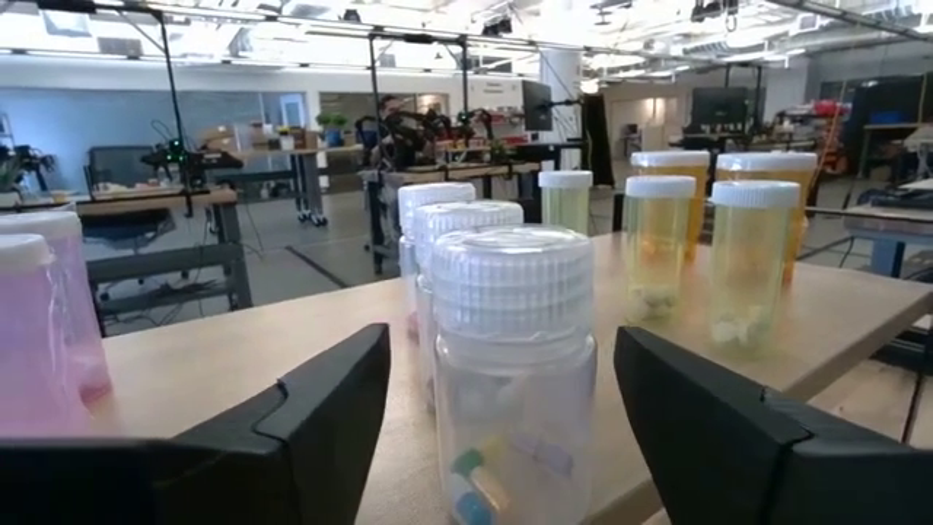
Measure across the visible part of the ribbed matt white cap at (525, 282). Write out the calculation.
Actual span ≈ 3.1 cm
Endpoints: (432, 282), (592, 282)
Span in the image = 592 - 432 = 160 px
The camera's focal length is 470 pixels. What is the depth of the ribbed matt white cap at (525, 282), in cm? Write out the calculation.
Distance from the camera = focal length × actual span / span in the image = 470 × 3.1 / 160 = 9.1 cm
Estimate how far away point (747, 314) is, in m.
0.19
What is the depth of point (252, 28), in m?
4.14
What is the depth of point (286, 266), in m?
3.79
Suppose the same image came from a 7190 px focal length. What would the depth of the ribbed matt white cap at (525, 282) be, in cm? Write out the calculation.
Distance from the camera = focal length × actual span / span in the image = 7190 × 3.1 / 160 = 139.3 cm
